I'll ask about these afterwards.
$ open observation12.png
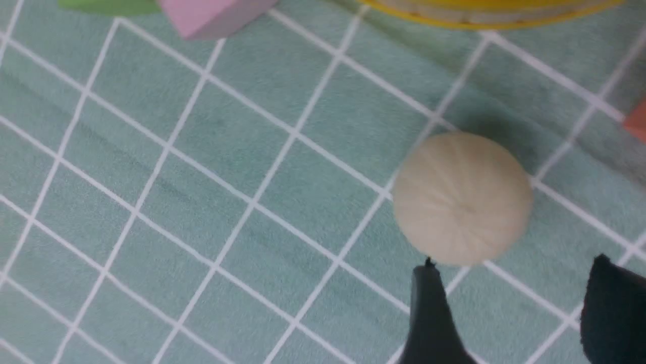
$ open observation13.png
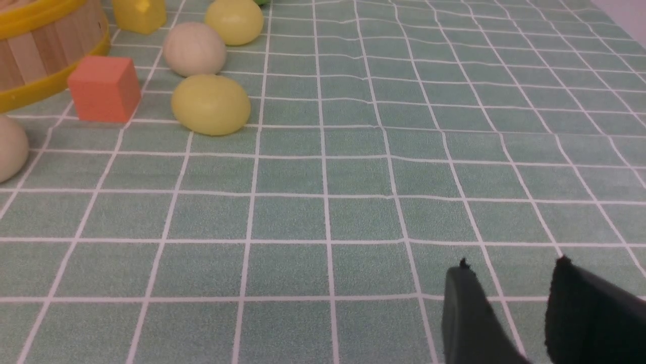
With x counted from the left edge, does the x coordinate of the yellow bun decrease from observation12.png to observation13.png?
Yes
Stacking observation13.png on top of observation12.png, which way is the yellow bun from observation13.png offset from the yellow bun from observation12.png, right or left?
Left
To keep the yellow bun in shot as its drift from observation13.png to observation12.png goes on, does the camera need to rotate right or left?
Right
